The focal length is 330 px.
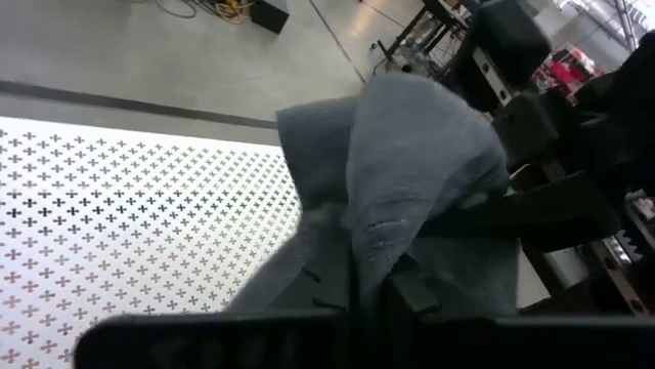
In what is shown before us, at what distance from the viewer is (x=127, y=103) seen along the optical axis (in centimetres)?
166.3

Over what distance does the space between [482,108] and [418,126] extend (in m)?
0.145

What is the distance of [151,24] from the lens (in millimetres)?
2236

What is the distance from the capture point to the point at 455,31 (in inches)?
170.89

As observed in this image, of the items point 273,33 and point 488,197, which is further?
point 273,33

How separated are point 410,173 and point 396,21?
5.897 metres

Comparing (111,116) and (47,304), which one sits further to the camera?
(111,116)

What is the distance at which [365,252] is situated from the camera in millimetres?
82

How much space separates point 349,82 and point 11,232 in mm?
3562

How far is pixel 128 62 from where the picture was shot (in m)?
1.863

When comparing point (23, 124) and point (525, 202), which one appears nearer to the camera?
point (525, 202)

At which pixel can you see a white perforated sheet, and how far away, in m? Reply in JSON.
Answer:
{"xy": [124, 226], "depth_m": 0.268}

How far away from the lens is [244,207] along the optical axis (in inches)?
13.88

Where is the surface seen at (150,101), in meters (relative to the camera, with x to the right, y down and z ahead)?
(-0.966, -0.462, 1.774)

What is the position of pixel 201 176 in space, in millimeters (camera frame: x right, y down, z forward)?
(-134, -11, 344)

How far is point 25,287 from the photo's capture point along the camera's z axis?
0.686 ft

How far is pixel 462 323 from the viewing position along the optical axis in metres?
0.043

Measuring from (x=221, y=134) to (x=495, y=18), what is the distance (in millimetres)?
1910
